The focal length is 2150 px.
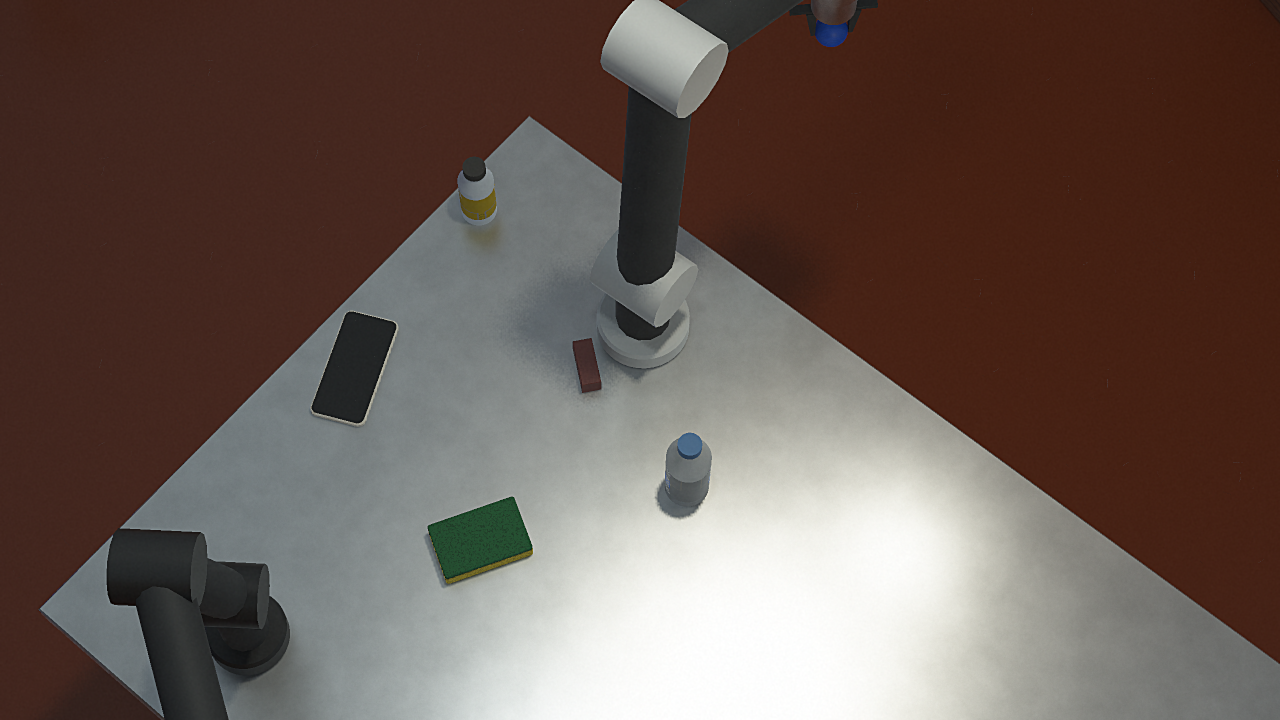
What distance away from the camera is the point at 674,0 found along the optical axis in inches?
151.23

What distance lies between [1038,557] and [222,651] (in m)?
1.010

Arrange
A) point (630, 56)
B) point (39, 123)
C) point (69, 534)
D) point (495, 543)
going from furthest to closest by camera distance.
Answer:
point (39, 123), point (69, 534), point (495, 543), point (630, 56)

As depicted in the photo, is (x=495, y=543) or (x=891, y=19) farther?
(x=891, y=19)

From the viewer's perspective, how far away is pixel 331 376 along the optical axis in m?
2.774

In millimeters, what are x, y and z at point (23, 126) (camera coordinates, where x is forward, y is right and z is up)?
(3720, -1066, 404)

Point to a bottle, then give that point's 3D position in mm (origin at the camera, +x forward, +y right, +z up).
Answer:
[477,192], at (2801, -211, 218)

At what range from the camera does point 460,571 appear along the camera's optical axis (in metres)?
2.647

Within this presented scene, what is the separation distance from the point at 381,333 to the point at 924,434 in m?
0.714

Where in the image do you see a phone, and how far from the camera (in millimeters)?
[354,368], 2779 millimeters

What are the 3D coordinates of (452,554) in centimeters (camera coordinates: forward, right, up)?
(265.6, -23.1, -24.0)

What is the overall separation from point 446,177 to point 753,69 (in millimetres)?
575

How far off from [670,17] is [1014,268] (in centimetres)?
151.7

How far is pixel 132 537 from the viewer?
6.932ft

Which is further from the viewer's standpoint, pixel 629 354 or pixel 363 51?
pixel 363 51

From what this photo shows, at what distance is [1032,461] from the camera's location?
347.4 centimetres

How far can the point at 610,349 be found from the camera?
9.105 feet

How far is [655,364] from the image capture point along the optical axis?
9.126 ft

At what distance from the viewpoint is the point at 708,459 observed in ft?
8.623
